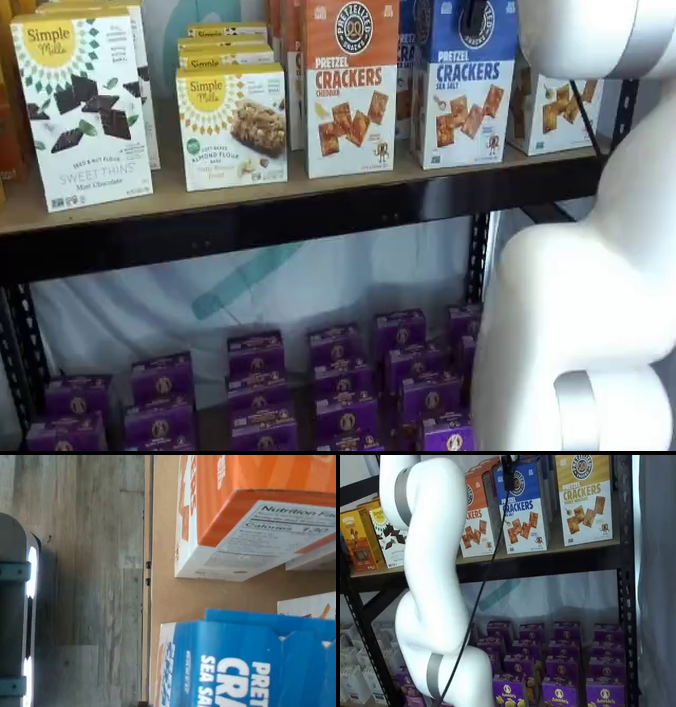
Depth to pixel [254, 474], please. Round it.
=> Approx. 5 inches.
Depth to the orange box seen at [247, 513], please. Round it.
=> Approx. 5 inches.
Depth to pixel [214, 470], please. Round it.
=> Approx. 6 inches.
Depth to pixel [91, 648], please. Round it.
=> Approx. 39 inches.
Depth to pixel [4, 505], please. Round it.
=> Approx. 40 inches.
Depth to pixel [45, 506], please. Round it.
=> Approx. 41 inches.
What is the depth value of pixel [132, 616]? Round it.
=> Approx. 40 inches.
